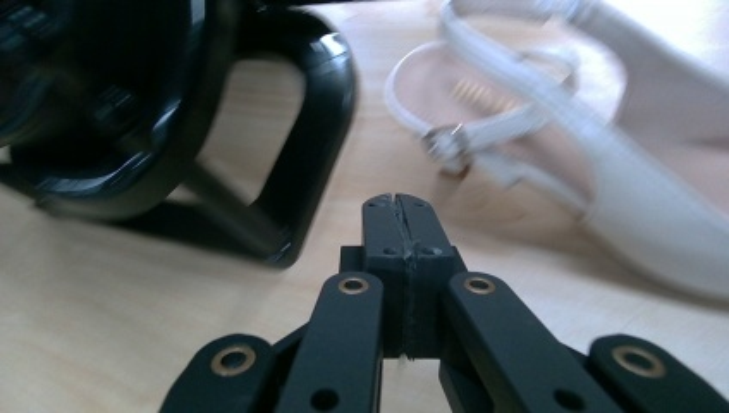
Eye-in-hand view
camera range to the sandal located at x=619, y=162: 133 millimetres
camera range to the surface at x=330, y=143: 244 millimetres
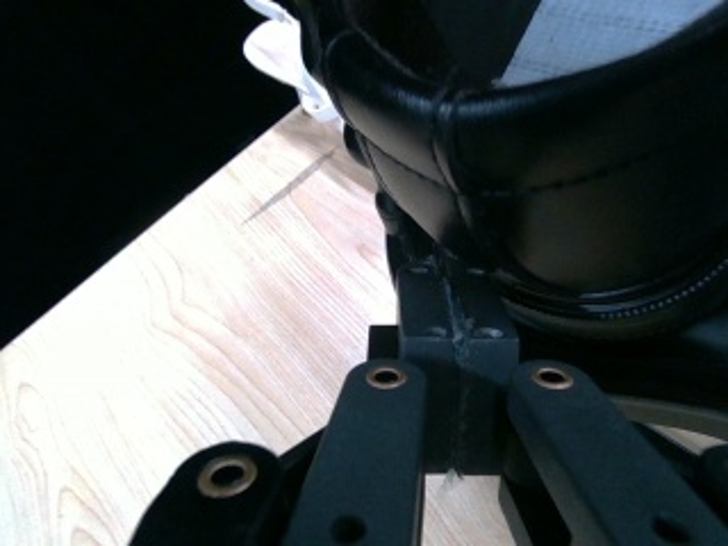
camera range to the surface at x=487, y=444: 84 millimetres
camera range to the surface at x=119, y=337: 346 millimetres
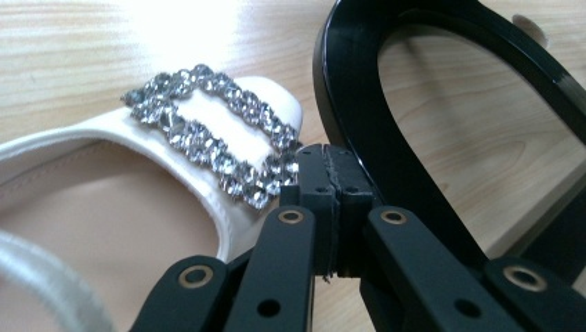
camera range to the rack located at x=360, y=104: 168 millimetres
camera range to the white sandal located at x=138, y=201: 118 millimetres
